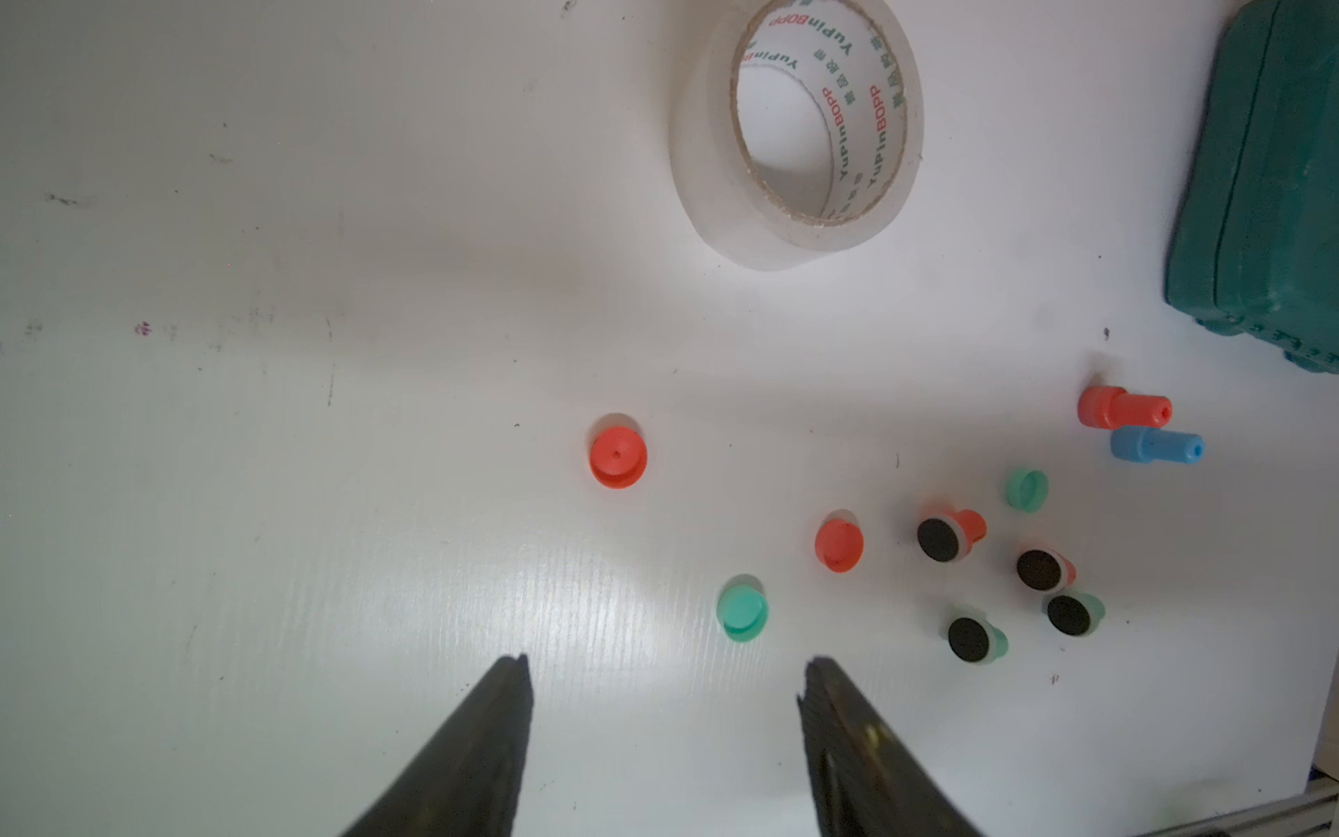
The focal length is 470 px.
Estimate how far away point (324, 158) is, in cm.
17.1
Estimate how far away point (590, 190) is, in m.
0.200
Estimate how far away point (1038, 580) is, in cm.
28.9
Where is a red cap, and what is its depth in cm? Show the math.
Position in the image: (617, 456)
Opposite edges: (589, 456), (648, 456)
Size in pixels = 648 - 589 = 59 px
True size ~ 2.7 cm
Depth = focal length * true size / size in pixels = 470 * 2.7 / 59 = 21.5 cm
